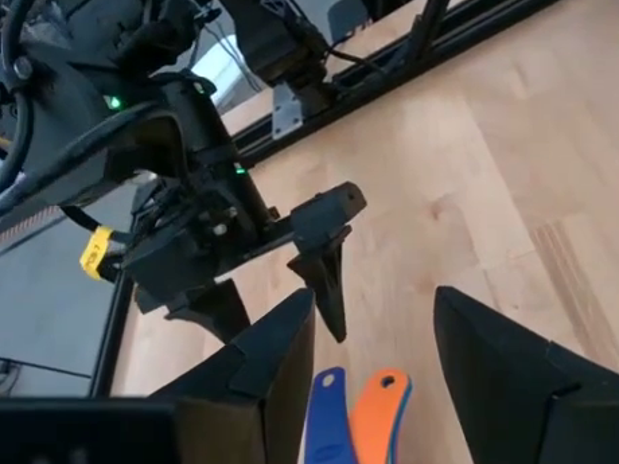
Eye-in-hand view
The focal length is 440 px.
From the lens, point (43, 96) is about 221 millimetres away.
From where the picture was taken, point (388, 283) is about 422 millimetres away.
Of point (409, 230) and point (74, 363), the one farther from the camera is point (74, 363).
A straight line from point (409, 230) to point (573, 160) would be 163 millimetres long.
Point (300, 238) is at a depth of 264 millimetres.
